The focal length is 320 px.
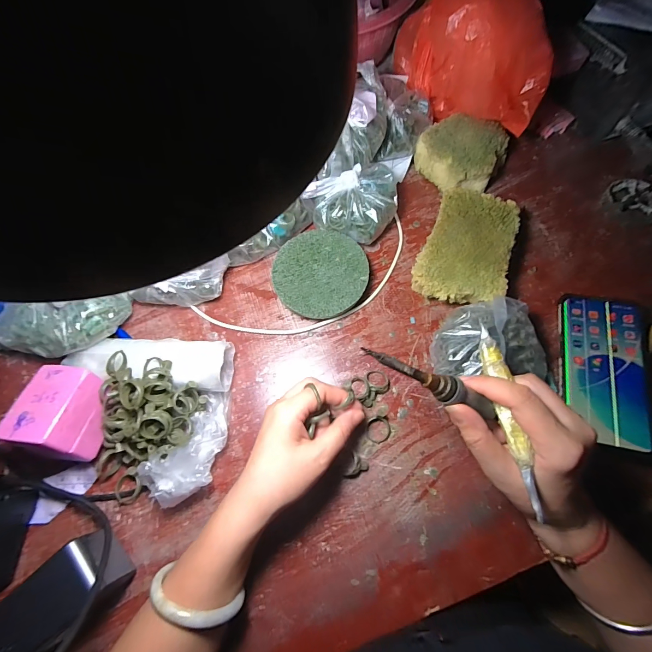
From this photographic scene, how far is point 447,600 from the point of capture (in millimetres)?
279

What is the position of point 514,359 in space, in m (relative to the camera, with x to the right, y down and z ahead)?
(0.182, 0.033, 0.313)

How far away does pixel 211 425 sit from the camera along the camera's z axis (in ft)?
1.022

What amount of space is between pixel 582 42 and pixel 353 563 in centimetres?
67.2

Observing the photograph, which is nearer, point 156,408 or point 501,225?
point 156,408

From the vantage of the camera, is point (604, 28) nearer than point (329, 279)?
No

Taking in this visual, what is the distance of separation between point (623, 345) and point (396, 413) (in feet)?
0.807

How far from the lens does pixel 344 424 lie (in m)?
0.289

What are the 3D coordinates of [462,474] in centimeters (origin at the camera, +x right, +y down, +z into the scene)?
(13.3, 14.5, 31.5)

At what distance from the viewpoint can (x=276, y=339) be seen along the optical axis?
0.368 meters

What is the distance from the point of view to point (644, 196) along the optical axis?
41.9 centimetres

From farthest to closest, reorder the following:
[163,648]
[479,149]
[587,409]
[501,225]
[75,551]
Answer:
[479,149] → [501,225] → [587,409] → [75,551] → [163,648]

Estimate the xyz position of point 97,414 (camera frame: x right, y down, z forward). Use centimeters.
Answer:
(-21.6, 8.4, 30.5)

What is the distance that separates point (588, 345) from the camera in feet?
1.122

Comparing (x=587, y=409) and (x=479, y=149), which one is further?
(x=479, y=149)

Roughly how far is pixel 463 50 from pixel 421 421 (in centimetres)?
38.9

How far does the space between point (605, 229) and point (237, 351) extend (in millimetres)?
481

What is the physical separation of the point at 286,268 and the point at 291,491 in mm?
230

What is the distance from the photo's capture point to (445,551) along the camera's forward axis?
29.1cm

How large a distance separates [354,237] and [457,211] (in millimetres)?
122

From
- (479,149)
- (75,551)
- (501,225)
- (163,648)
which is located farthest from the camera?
(479,149)

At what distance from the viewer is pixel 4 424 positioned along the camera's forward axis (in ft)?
0.877

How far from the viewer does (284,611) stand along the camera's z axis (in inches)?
10.95
